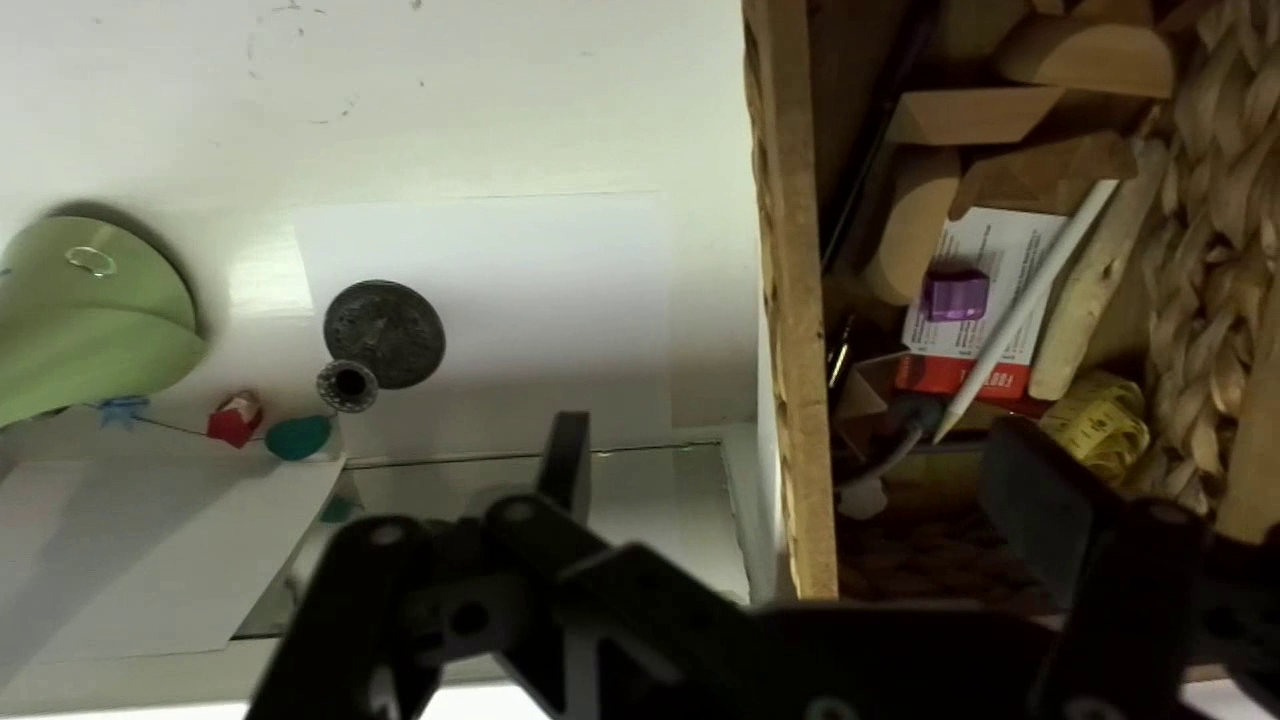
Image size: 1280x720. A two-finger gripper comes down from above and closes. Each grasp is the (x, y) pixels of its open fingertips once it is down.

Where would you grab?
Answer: [[320, 348], [395, 394]]

